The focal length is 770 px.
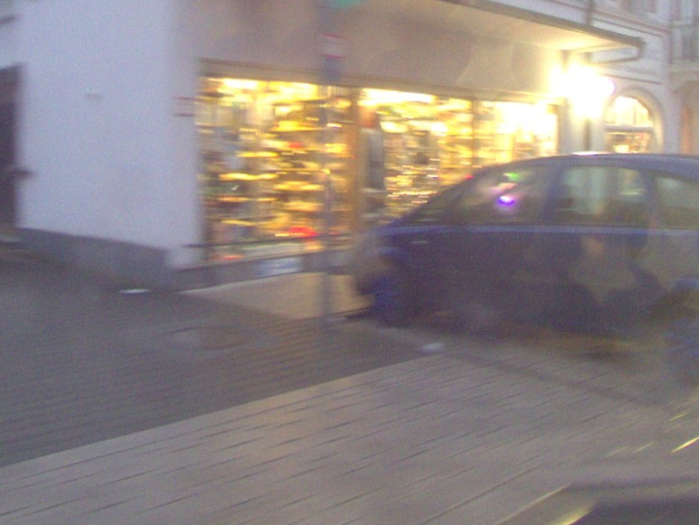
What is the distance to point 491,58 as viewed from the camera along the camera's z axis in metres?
13.1

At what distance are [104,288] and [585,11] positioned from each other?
1137 centimetres

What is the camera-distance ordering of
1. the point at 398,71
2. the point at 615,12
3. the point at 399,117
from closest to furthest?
the point at 398,71, the point at 399,117, the point at 615,12

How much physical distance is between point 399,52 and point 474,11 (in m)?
1.22

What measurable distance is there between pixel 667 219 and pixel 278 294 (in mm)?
3977

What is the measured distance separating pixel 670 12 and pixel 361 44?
11.1 metres

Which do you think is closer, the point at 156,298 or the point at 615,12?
the point at 156,298

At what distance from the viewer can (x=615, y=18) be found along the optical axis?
1642cm

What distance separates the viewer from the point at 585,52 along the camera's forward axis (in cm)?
1550

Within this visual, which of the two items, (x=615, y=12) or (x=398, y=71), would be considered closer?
(x=398, y=71)

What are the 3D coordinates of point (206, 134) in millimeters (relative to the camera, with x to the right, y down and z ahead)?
(-1671, -1438, 8775)

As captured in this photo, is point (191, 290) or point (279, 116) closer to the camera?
point (191, 290)

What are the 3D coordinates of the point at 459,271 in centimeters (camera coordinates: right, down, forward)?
(95, 7, 691)

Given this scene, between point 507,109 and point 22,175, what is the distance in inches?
387

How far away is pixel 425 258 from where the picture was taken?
7.10 meters

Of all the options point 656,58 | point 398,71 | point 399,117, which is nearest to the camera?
point 398,71

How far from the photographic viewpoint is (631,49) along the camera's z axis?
17.0 metres

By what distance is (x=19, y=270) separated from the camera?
9.36 metres

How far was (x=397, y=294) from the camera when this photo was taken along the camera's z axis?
285 inches

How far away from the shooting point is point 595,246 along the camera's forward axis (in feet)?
20.1

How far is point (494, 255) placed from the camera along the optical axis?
6.62m

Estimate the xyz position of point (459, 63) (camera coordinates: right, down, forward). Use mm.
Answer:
(1777, -3114, 12462)

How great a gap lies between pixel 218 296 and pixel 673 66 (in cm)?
1480
